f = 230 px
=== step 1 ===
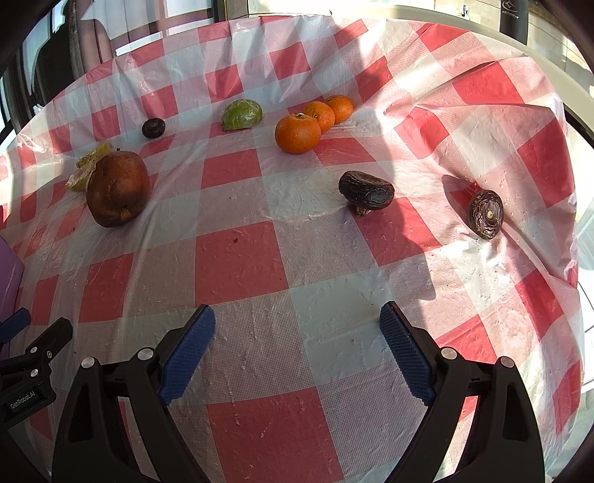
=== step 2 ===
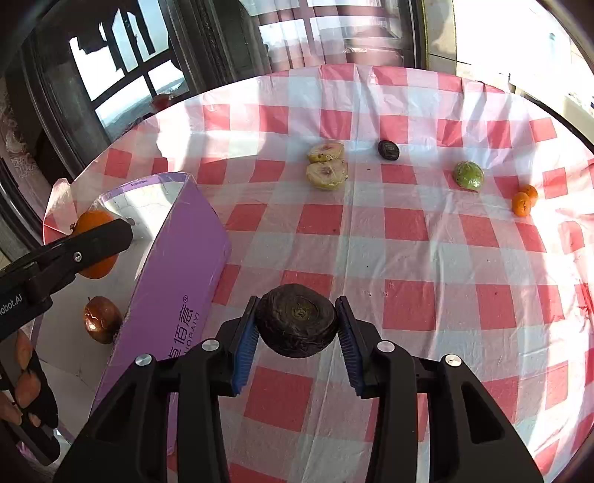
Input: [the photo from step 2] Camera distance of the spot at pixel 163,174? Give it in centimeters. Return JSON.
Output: {"result_cm": 23.6}
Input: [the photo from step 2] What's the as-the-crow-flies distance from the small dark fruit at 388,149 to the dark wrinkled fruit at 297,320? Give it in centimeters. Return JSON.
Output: {"result_cm": 35.4}
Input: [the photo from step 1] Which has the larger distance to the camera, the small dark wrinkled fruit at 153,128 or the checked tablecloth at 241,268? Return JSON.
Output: {"result": "small dark wrinkled fruit"}
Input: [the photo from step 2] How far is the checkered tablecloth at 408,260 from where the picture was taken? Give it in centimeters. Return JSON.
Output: {"result_cm": 23.9}
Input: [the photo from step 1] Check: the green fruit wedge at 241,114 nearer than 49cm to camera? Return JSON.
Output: {"result": true}
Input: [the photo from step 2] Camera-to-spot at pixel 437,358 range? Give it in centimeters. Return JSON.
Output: {"result_cm": 16.8}
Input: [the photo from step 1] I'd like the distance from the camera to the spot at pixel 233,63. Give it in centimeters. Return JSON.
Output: {"result_cm": 25.9}
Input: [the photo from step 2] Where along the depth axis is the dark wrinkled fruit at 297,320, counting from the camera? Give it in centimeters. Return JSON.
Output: {"result_cm": 9.8}
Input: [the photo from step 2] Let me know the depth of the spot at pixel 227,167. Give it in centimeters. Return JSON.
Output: {"result_cm": 40.8}
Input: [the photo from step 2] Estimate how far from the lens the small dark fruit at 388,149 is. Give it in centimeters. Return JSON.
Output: {"result_cm": 34.7}
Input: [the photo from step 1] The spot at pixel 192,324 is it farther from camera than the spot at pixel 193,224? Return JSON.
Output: {"result": false}
